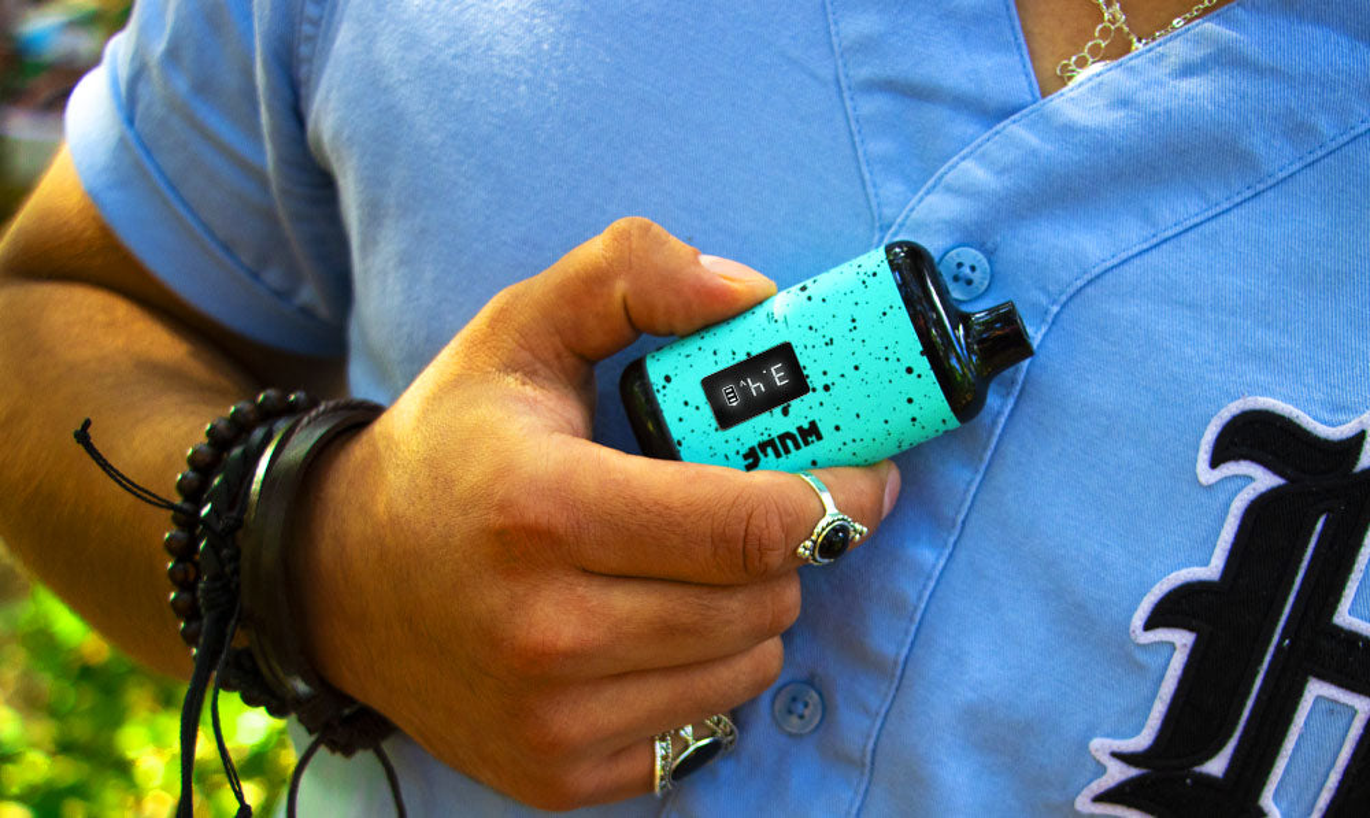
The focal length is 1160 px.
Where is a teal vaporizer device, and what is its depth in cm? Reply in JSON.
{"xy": [825, 369], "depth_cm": 23.7}
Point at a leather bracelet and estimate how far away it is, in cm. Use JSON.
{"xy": [277, 584], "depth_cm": 26.9}
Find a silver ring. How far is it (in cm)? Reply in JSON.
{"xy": [828, 529], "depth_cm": 23.5}
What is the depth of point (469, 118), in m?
0.28
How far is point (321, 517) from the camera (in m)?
0.28
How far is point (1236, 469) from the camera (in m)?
0.23
